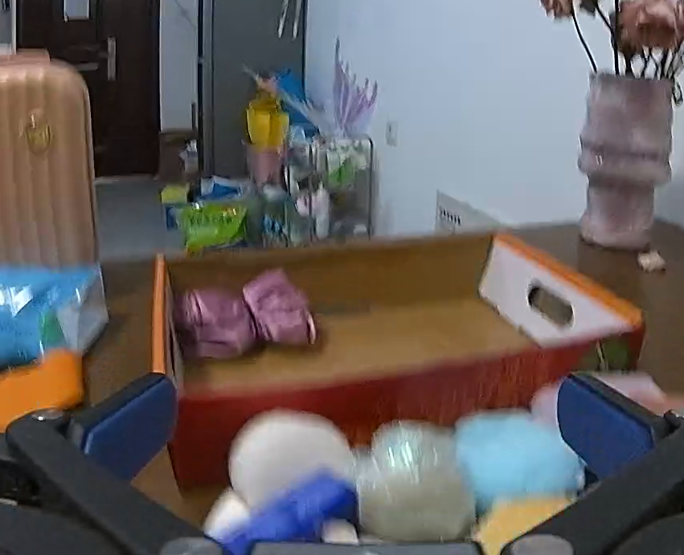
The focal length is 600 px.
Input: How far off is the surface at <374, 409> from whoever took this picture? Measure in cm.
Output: 34 cm
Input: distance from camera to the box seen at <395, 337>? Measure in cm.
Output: 52 cm
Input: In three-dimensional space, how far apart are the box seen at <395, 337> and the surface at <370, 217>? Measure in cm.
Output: 183 cm
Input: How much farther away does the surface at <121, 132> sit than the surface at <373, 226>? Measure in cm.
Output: 214 cm
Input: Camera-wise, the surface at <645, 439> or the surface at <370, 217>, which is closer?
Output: The surface at <645, 439>
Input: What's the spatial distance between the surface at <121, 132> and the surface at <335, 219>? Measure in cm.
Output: 290 cm
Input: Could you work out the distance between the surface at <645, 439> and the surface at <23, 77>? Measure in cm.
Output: 56 cm
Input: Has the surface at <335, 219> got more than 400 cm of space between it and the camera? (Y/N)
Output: N
